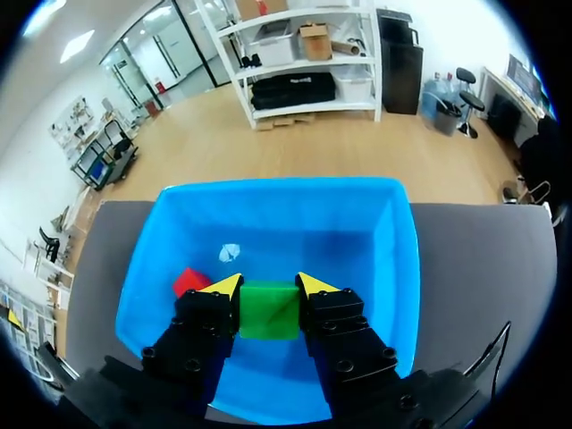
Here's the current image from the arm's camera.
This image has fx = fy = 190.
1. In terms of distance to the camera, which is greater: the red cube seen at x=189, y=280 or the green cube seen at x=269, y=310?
the red cube
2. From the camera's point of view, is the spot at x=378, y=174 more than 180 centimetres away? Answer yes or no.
no
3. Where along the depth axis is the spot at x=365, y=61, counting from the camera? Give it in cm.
88.9 centimetres
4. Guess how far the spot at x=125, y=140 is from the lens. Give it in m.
2.226 metres
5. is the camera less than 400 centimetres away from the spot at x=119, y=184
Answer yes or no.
yes
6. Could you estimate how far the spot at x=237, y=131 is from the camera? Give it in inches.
65.1 inches
